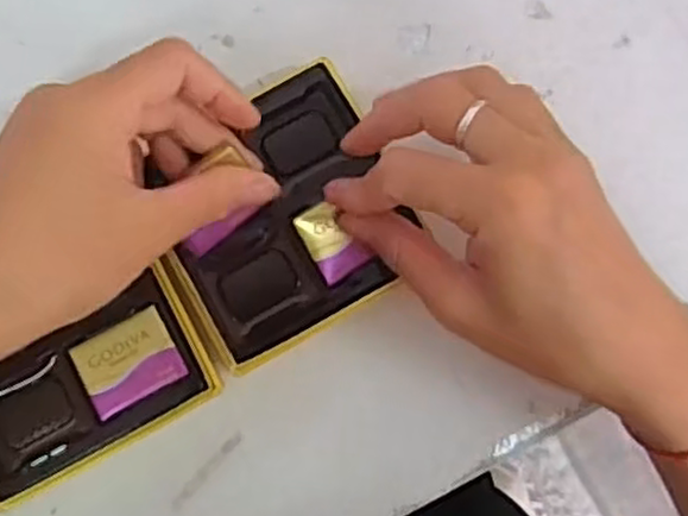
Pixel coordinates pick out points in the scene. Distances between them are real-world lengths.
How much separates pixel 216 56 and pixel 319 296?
0.118m

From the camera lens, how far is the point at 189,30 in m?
0.365

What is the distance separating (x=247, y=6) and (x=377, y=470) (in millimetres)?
209

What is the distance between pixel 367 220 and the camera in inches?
12.55

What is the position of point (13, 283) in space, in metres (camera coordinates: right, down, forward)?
(-0.105, 0.008, 0.255)

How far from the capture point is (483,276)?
11.47 inches

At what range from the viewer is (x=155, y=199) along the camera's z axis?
0.922 feet

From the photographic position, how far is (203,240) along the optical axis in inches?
12.67

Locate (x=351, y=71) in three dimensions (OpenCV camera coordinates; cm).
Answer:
(0.2, -8.4, 36.6)

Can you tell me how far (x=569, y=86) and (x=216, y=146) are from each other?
0.167 meters

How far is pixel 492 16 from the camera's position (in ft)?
1.234

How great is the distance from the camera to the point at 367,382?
0.355 m

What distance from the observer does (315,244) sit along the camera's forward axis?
333 mm

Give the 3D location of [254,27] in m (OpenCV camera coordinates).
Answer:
(-0.041, -0.106, 0.367)

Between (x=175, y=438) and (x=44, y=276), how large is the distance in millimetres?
113

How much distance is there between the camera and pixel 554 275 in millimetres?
281

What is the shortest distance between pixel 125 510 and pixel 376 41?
22.8 cm
